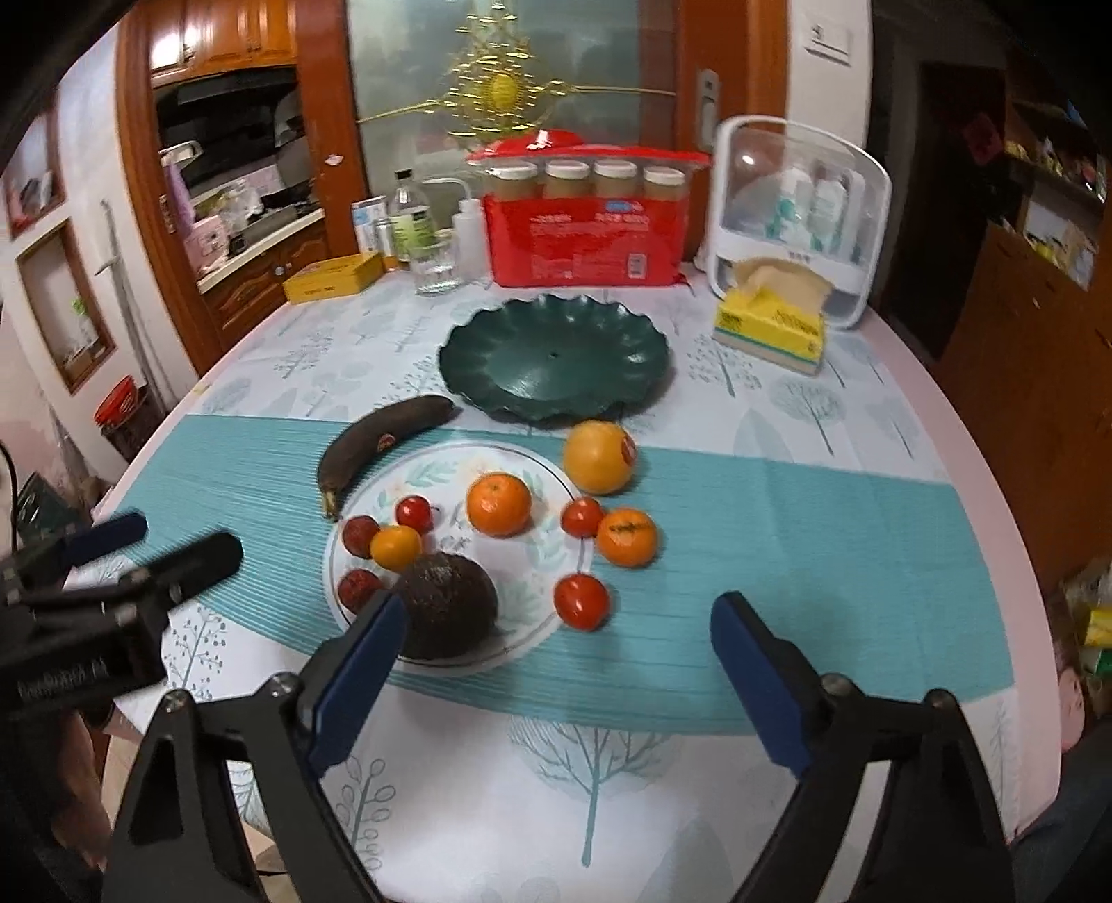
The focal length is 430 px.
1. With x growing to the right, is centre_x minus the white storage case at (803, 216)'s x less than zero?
Yes
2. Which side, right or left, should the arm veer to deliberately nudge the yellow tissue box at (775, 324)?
Right
